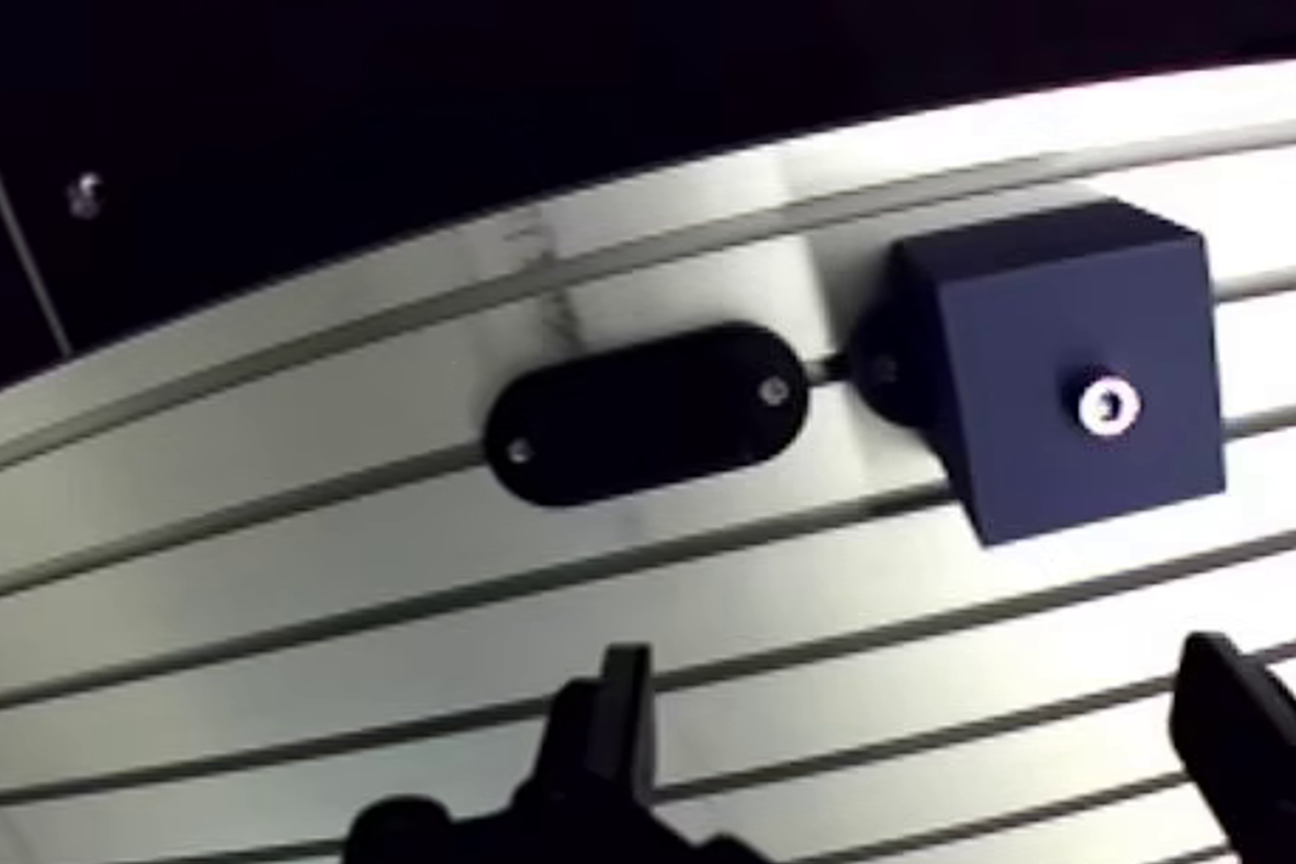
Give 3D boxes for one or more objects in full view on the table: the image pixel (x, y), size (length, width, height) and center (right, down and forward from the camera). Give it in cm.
- dark blue box: [1065, 360], [8.1, 7.6, 7.8], [11.3, -2.4, 29.4] cm

